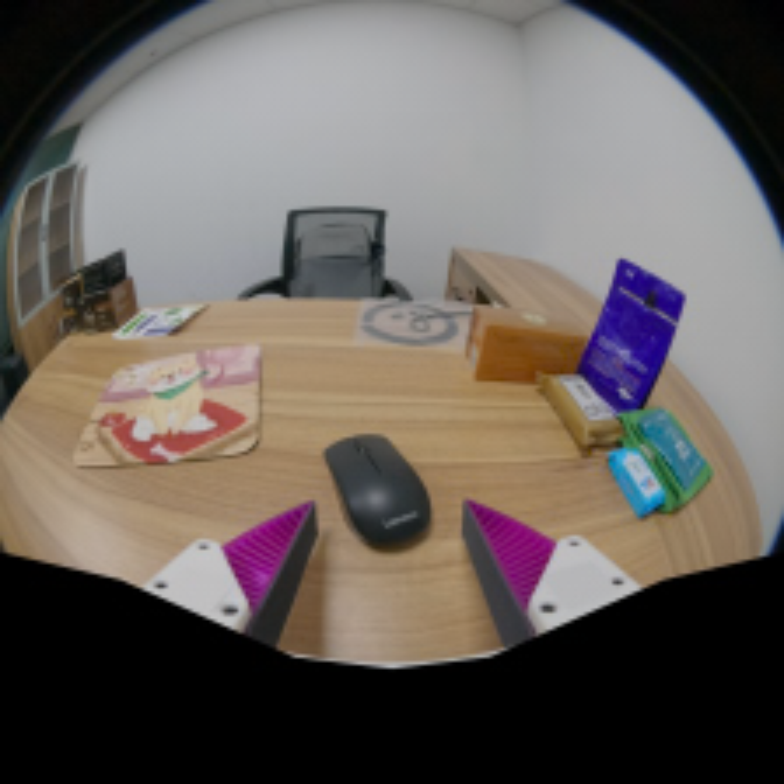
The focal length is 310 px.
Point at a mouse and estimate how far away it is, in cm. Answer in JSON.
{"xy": [386, 502], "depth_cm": 19.4}
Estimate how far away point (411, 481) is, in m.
0.21
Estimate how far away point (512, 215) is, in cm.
138.7
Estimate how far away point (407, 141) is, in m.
1.17
